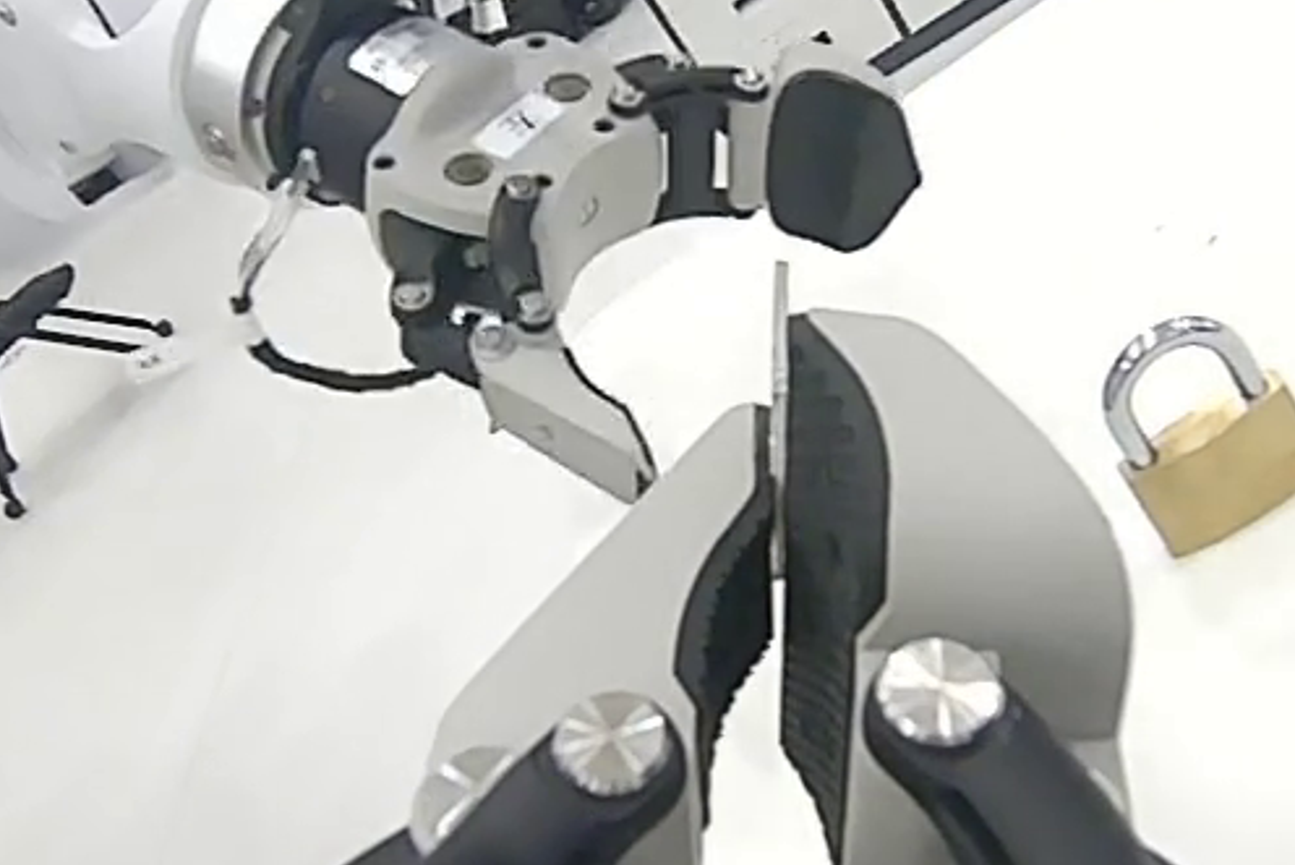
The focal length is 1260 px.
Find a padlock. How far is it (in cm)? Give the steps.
Position in the image: (1210, 466)
Edges: (1125, 471), (1279, 377)
Apparent span = √((1279 - 1125)² + (471 - 377)²) = 180 px
Real span ≈ 4.1 cm
Distance = focal length × real span / apparent span = 1260 × 4.1 / 180 = 28.7 cm
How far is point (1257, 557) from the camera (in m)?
0.30
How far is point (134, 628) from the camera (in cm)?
248.4
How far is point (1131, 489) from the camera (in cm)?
30.8
